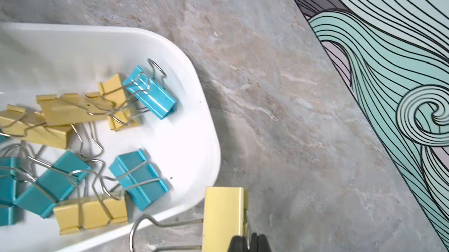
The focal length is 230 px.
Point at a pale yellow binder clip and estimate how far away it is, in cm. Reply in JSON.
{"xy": [22, 123], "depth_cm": 19.5}
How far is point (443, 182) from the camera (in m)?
0.409
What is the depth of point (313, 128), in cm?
38.5
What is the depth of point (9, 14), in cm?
24.0
